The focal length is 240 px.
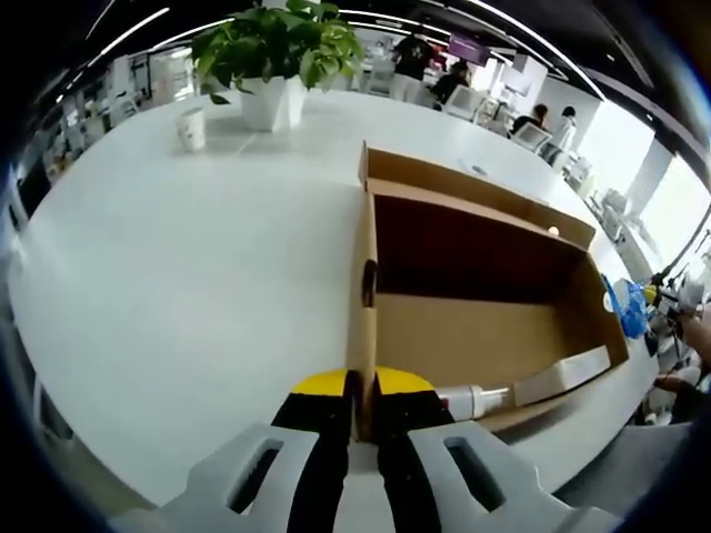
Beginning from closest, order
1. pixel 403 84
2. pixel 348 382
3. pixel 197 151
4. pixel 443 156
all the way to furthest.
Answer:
1. pixel 348 382
2. pixel 197 151
3. pixel 443 156
4. pixel 403 84

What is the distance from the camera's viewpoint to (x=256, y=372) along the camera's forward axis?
157mm

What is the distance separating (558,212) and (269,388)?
16.39 inches

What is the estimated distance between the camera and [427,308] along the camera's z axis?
206 millimetres

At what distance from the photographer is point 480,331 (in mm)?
199

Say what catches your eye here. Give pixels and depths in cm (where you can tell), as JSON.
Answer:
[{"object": "white bench", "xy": [167, 278], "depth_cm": 18.6}, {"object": "shoe box", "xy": [478, 333], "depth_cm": 19.7}, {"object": "paper cup", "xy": [191, 128], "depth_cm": 30.4}, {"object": "small white bottle", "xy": [472, 400], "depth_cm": 14.0}, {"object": "potted plant", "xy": [278, 50]}, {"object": "lid", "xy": [467, 183], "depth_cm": 30.8}]

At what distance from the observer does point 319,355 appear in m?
0.18

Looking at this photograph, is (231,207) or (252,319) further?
(231,207)

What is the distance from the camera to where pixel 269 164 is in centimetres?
33.3

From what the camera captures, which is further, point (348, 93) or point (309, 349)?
point (348, 93)

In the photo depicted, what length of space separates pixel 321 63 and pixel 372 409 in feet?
1.54

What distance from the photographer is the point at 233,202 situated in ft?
0.88

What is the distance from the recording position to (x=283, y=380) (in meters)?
0.16

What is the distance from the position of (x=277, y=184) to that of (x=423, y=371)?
0.29m

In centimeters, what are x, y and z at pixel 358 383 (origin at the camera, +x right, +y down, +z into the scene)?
(-0.2, 5.5, 9.8)

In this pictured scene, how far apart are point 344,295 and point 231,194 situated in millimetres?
215

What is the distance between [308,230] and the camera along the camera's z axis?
25.7 centimetres

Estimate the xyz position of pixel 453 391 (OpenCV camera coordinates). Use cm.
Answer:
(6.7, 9.3, 14.5)
